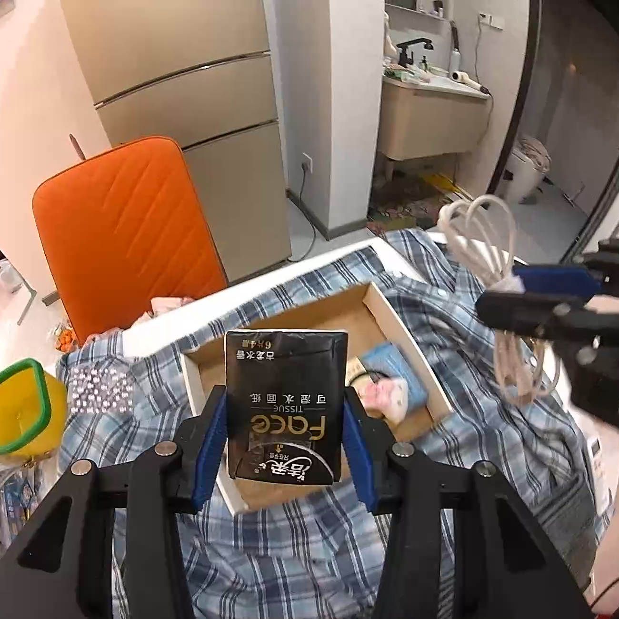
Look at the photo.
[request] I'd like to know the width of the black tissue pack. Use centimetres. No need to be exact.
[reply] 4
[request] The black tissue pack — depth? Use centimetres. No need to be exact.
[reply] 10
[request] Could you check which is nearer to the camera, the cardboard box near (362, 312) or the plaid shirt?
[reply] plaid shirt
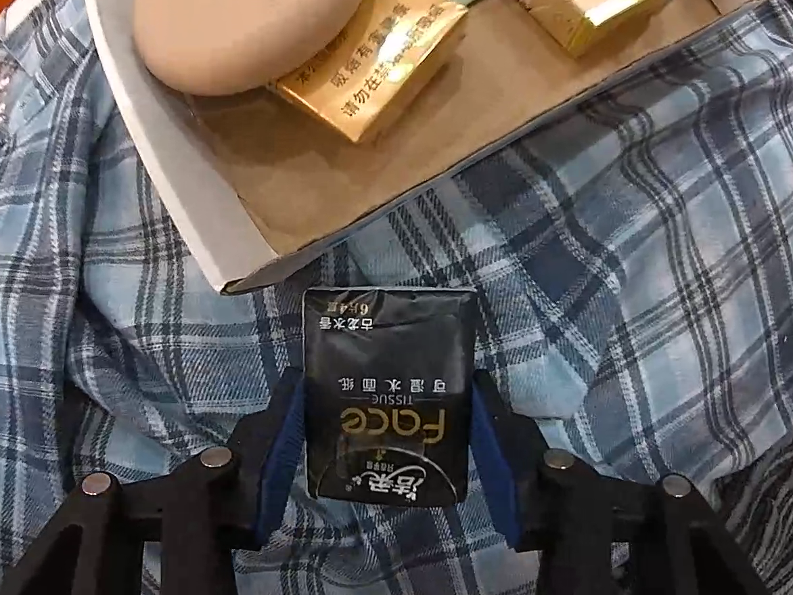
[request] The cardboard box near (257, 187) — depth? Use centimetres. No need to be exact.
[reply] 13
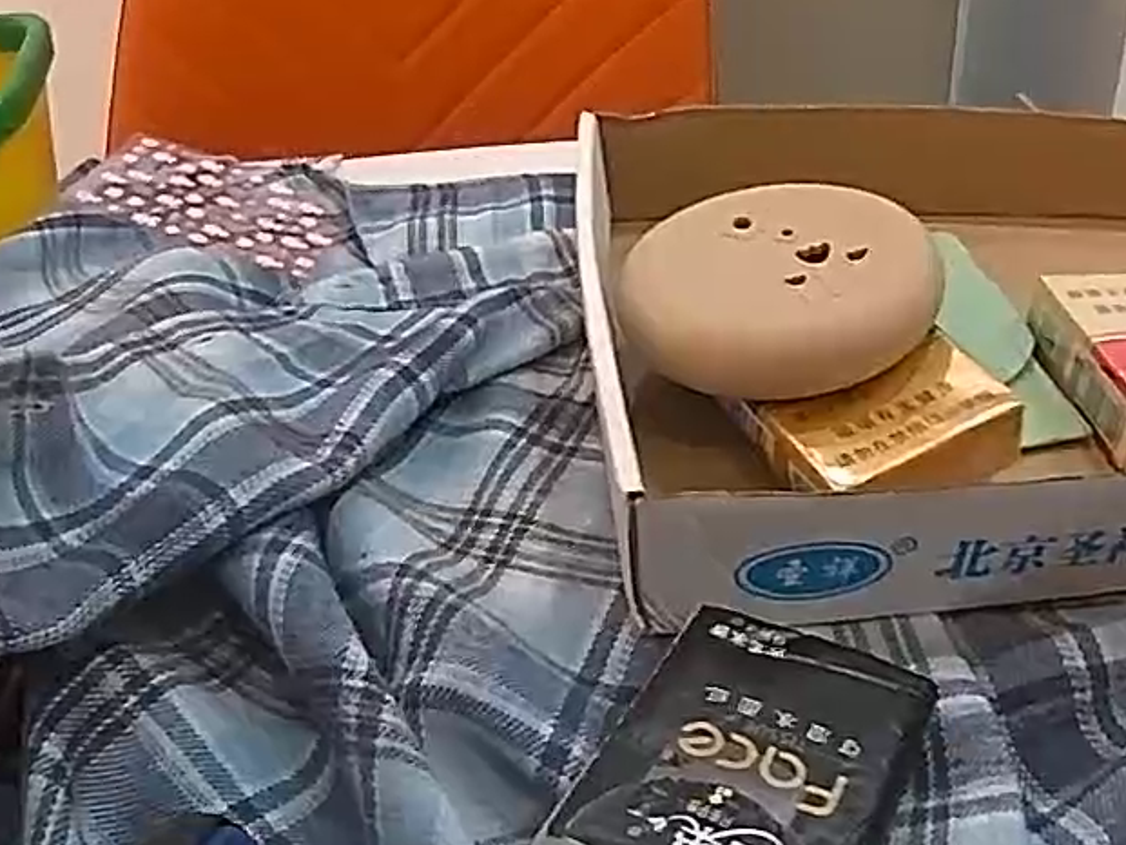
[request] The tan round cushion — depth? Use centimetres. No need to be exact.
[reply] 26
